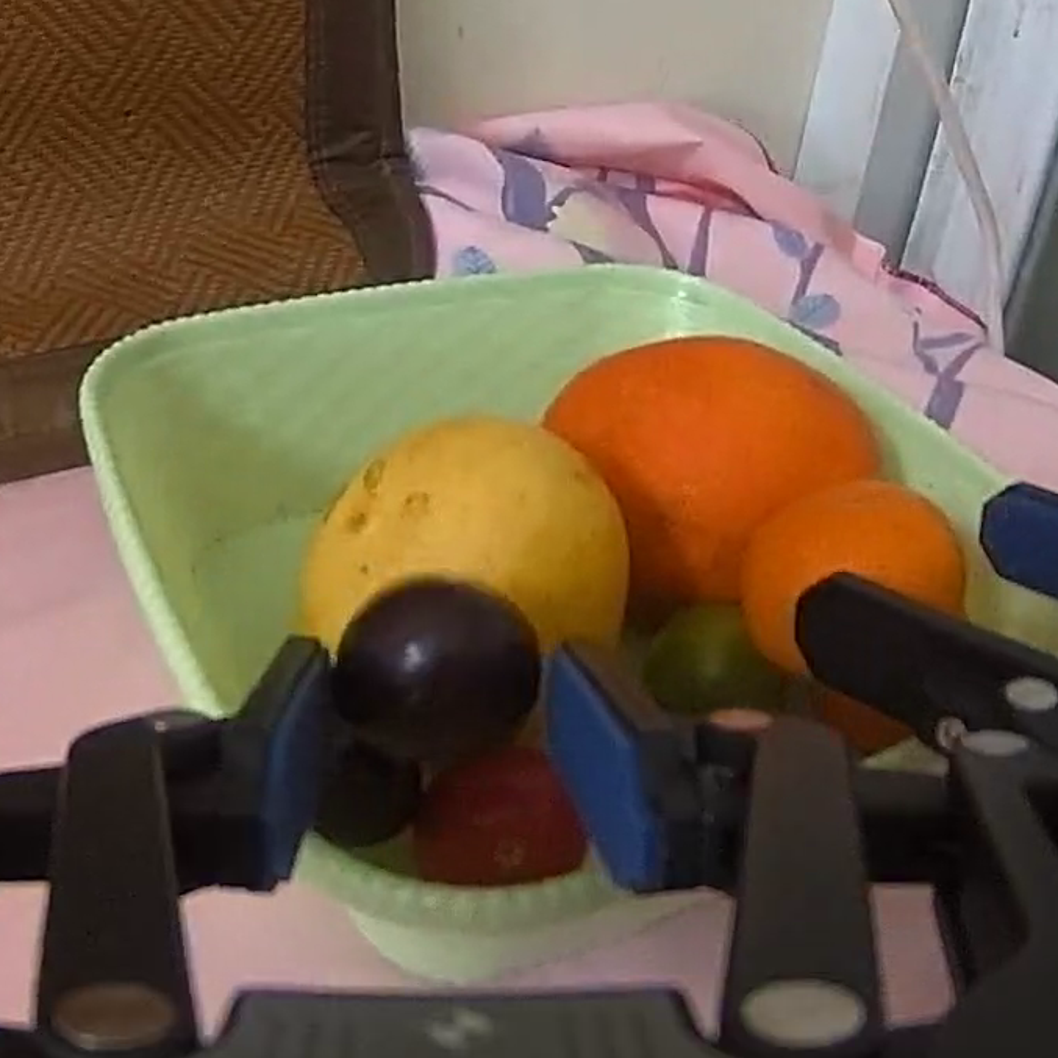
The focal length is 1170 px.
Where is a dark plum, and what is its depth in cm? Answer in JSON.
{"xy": [439, 671], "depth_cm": 14.2}
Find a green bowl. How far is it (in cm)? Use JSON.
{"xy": [275, 338], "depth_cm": 27.2}
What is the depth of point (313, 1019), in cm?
5.9
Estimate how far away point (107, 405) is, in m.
0.236
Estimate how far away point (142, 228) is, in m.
0.365
